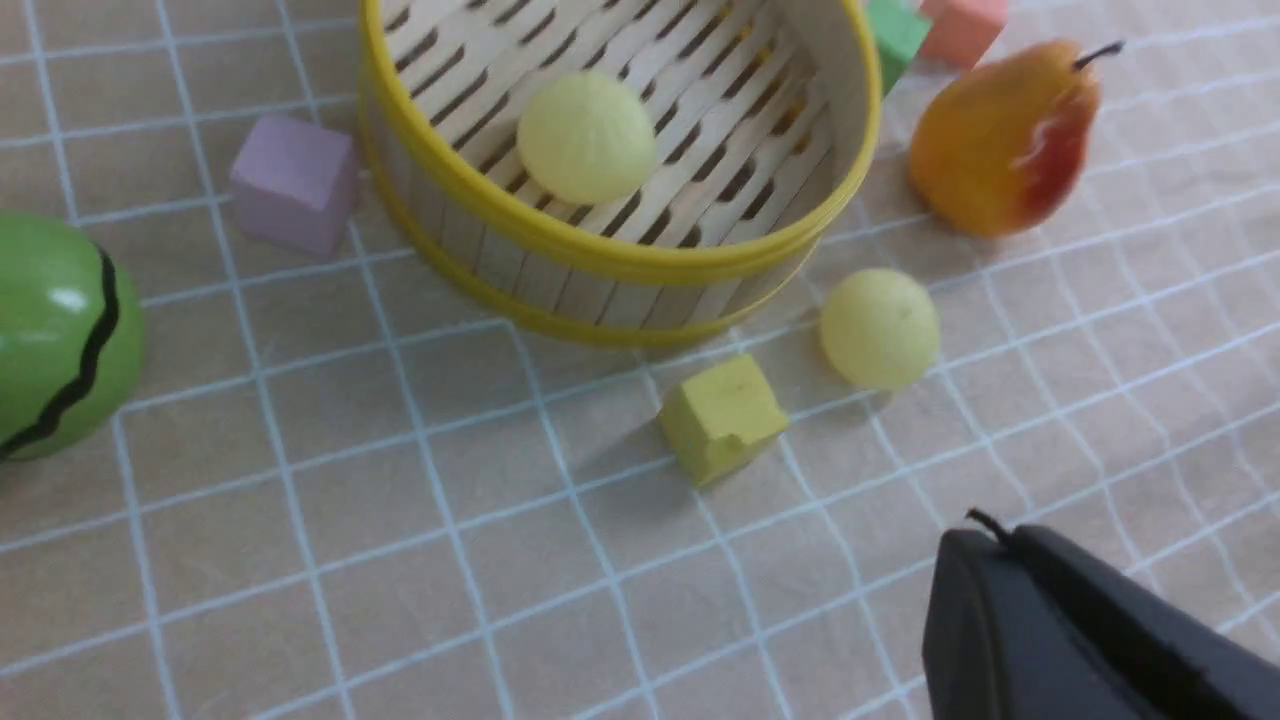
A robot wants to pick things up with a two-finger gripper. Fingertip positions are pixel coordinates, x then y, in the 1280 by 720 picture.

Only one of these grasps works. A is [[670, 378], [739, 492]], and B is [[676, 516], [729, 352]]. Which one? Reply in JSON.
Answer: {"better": "A", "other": "blocked"}

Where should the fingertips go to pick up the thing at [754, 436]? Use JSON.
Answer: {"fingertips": [[696, 368], [721, 500]]}

